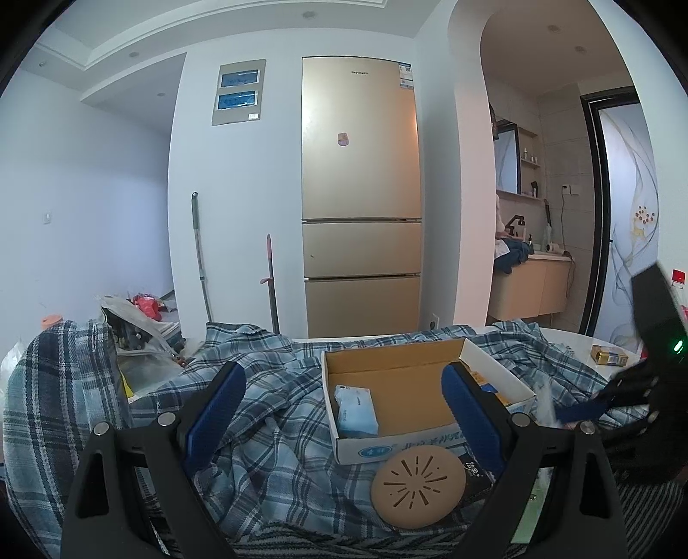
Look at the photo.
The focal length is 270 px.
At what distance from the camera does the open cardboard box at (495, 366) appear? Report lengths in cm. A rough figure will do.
32 cm
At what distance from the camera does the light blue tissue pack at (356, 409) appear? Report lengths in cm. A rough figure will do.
26 cm
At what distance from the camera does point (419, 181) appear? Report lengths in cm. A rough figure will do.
107 cm
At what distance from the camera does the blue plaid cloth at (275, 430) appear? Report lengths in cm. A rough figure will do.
24 cm
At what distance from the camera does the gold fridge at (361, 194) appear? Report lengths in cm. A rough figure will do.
106 cm
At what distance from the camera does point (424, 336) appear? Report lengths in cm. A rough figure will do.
51 cm
